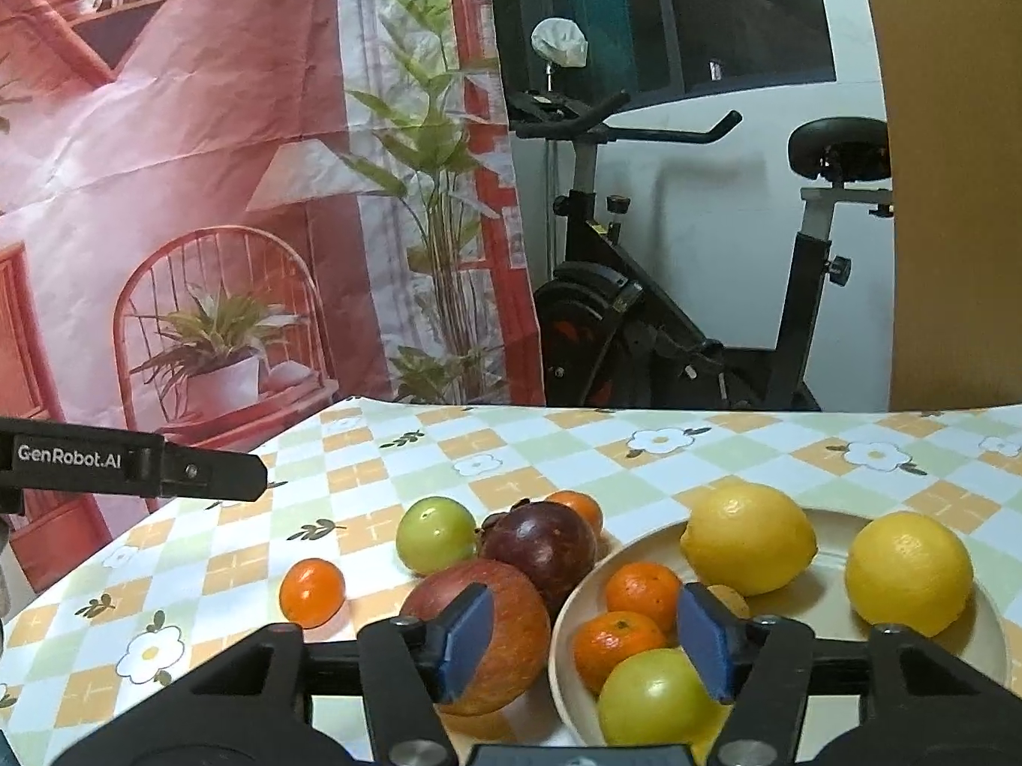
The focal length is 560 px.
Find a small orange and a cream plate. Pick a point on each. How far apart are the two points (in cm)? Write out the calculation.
Small orange: at (604, 641), depth ≈ 21.4 cm
Cream plate: at (816, 597), depth ≈ 25.8 cm
Gap across the image ≈ 10.8 cm
Depth gap = 25.8 - 21.4 = 4.4 cm
Total distance = √(gap across the image² + depth gap²) = √(10.8² + 4.4²) = 11.7 cm
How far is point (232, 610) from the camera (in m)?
0.30
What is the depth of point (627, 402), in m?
1.33
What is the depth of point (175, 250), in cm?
72.0
